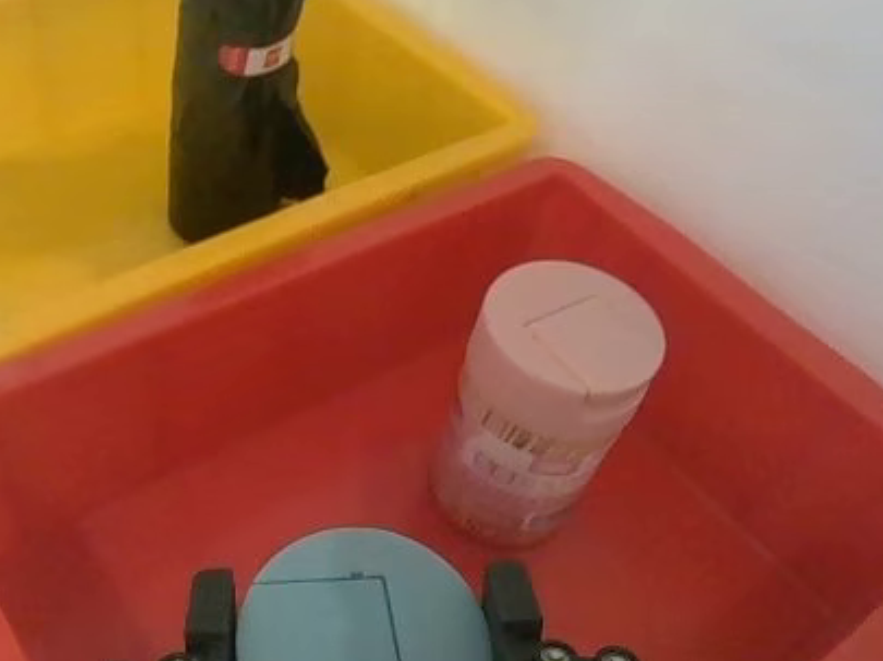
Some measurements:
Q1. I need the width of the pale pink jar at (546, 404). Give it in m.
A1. My estimate is 0.046 m.

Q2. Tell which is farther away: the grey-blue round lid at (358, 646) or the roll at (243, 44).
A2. The roll is farther.

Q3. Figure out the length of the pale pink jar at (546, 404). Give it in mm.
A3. Approximately 86 mm.

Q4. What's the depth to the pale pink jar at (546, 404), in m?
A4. Depth: 0.219 m.

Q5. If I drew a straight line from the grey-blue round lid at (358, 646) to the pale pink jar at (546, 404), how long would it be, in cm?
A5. roughly 8.9 cm

